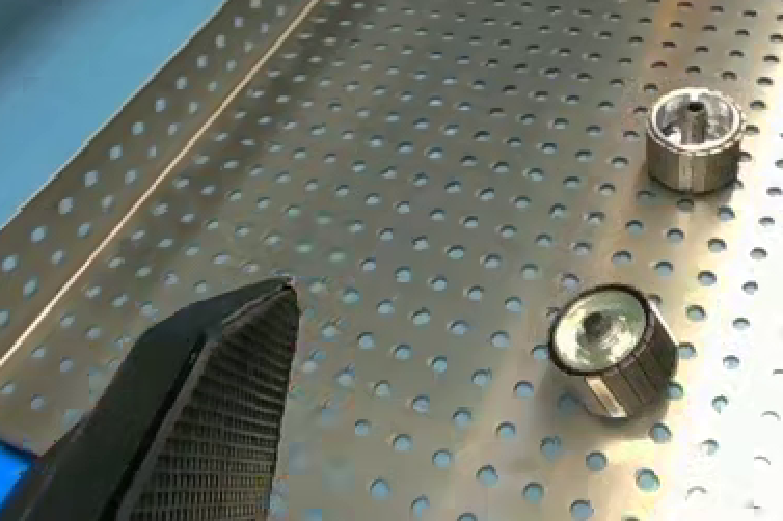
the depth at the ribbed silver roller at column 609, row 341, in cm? 26.7
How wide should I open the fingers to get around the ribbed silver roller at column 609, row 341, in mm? 35
